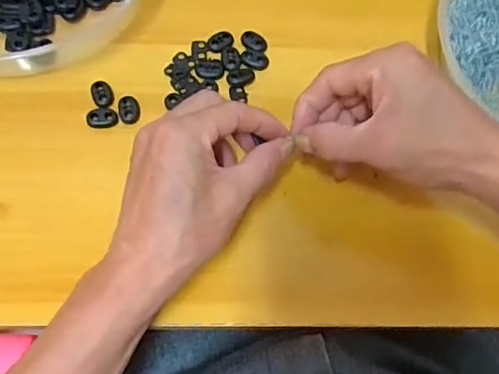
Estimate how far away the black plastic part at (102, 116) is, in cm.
38.5
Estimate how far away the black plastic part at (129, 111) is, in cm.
38.9
